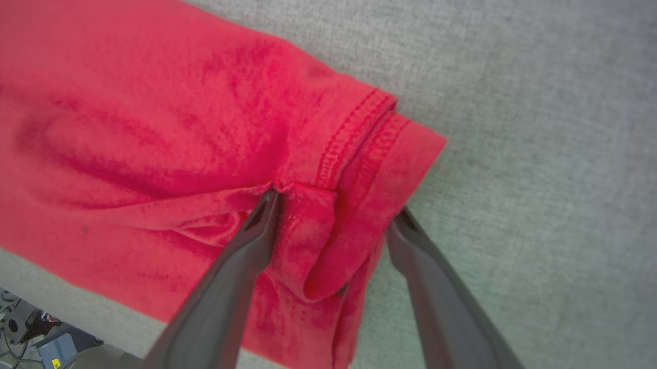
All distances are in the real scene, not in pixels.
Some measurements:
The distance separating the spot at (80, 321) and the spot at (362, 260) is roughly 17 cm.
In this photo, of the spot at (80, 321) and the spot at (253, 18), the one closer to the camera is the spot at (253, 18).
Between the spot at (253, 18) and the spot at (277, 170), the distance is 6 cm.
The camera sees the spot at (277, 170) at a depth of 10 cm.
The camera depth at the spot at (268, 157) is 10 cm.
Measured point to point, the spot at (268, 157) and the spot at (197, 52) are 5 cm apart.
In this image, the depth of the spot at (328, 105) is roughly 9 cm.
